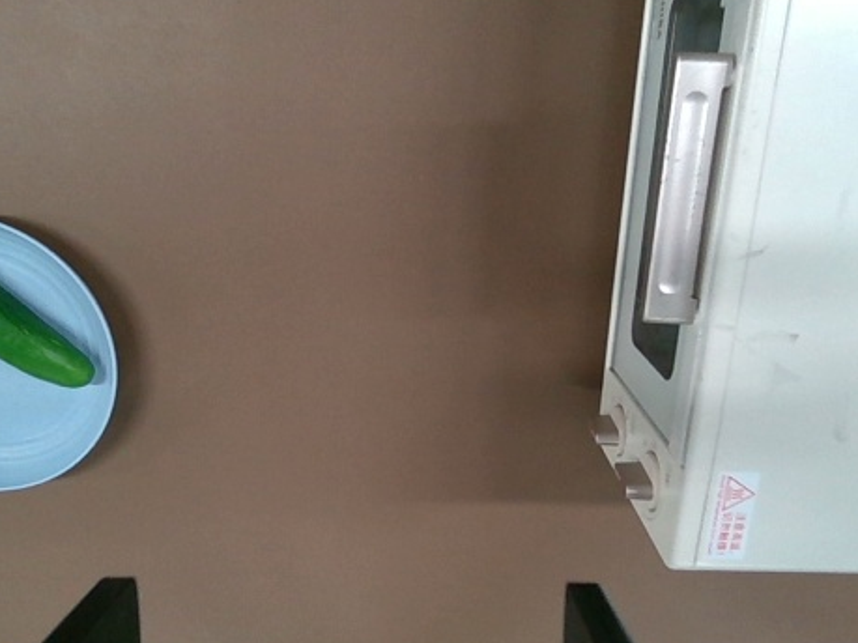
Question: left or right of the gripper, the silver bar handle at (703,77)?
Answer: right

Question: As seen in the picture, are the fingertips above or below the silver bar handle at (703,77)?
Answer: below

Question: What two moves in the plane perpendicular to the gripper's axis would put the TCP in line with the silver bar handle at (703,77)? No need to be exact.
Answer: right 148 millimeters, up 151 millimeters

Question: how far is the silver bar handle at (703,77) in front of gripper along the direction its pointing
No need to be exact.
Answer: 206 millimeters

